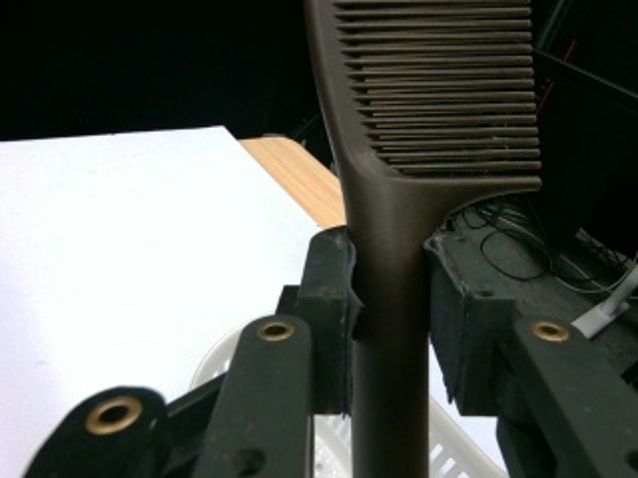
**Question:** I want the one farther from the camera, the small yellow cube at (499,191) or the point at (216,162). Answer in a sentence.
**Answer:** I don't see any small yellow cube in this image.

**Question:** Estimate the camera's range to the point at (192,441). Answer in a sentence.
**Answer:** Along the camera's viewing axis, the point at (192,441) is 6.8cm out.

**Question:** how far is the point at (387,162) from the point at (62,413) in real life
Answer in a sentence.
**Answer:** Taking depth into account, the point at (62,413) and the point at (387,162) are 22.7cm apart.

